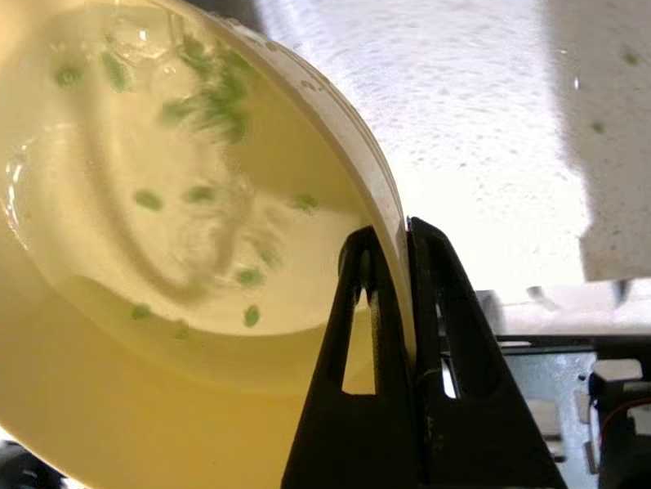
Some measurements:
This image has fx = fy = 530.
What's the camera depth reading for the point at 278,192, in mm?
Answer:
172
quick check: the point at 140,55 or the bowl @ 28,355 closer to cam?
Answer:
point at 140,55
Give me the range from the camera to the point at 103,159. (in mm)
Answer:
179
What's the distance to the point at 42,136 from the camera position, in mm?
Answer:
175
